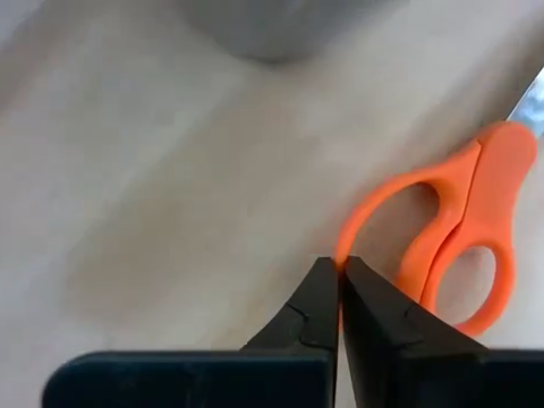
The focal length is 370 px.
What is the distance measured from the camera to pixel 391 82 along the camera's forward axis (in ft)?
0.344

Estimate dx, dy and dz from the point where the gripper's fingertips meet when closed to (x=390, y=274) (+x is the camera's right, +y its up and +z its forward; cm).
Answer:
(1.8, -0.3, 0.7)

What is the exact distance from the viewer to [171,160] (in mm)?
105

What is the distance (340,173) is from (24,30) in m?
0.090

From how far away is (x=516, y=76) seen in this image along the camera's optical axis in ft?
0.350

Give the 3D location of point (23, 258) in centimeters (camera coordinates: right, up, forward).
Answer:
(-6.8, -1.5, 10.6)

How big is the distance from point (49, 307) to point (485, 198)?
131 mm

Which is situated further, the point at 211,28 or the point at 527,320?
the point at 527,320

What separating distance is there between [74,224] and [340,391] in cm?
9.8

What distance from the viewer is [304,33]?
10.1cm

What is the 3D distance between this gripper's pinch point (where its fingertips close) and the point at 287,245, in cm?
1.7

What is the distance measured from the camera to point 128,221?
10.7cm

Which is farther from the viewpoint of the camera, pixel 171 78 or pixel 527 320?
pixel 527 320

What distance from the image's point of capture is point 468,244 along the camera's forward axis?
0.348ft

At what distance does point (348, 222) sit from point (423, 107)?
0.041 meters

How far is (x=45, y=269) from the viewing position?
10.7 centimetres

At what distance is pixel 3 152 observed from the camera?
0.334 ft

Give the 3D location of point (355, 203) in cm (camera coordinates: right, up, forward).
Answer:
(2.6, 0.0, 11.0)

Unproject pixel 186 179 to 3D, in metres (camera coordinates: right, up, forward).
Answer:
(-0.024, 0.007, 0.106)

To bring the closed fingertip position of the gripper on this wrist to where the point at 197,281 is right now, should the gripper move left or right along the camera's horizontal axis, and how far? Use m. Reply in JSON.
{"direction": "left", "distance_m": 0.042}

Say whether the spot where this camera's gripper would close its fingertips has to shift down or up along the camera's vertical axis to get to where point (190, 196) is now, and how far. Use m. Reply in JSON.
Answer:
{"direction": "up", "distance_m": 0.022}

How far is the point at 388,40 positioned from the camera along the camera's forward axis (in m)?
0.103

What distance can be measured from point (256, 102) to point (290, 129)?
0.040ft

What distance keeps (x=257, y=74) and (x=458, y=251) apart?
0.078 metres
